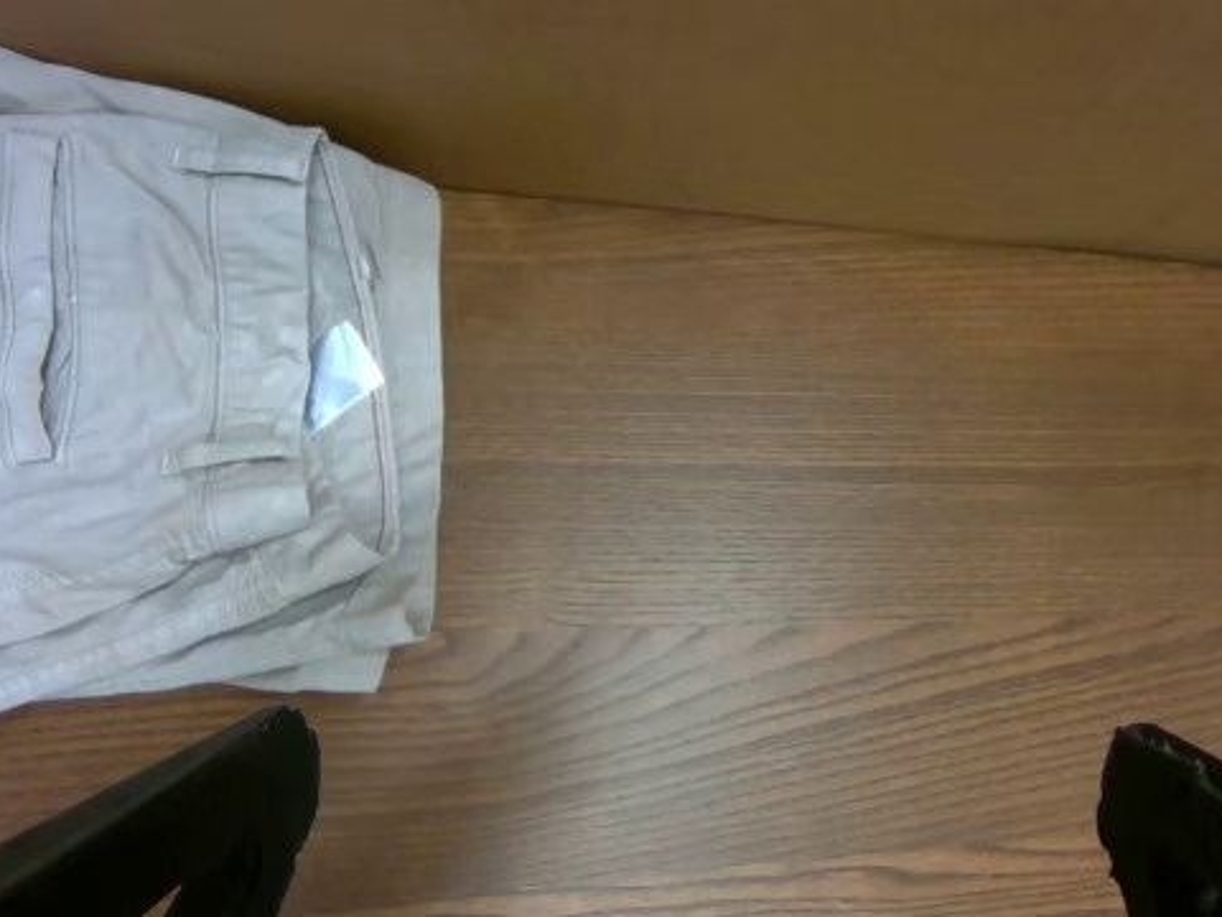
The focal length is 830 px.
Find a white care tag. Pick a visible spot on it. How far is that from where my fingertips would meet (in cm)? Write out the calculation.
Where the fingertips would meet: at (708, 754), depth ≈ 9.5 cm
White care tag: at (344, 380), depth ≈ 39.1 cm
Forward = object depth − fingertip depth = 39.1 − 9.5 = 29.6 cm
Right of the fingertips ≈ -17.5 cm
Down from the fingertips ≈ -7.2 cm
Straight-line distance = √(forward² + right² + down²) = √(29.6² + (-17.5)² + (-7.2)²) = 35.1 cm
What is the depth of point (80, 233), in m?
0.34
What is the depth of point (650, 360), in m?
0.48
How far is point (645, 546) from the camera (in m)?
0.45
